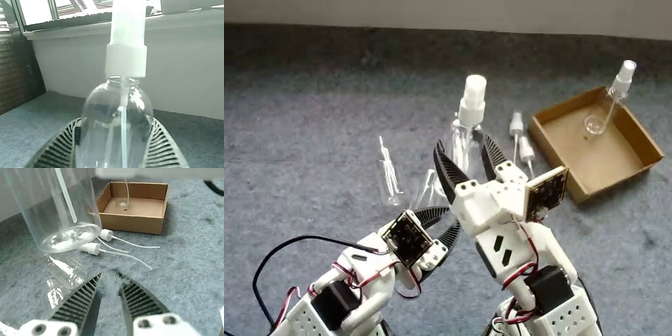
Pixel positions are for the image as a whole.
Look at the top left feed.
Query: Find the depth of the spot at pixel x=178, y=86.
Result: Around 0.472 meters.
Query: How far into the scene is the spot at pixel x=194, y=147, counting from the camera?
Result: Around 0.372 meters.
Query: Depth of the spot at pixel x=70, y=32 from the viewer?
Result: Around 0.565 meters.
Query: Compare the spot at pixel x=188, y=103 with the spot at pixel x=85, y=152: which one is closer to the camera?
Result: The spot at pixel x=85, y=152.
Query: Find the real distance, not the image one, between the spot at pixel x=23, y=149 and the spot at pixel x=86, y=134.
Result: Around 0.419 meters.
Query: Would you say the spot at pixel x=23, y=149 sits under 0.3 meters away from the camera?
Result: No.
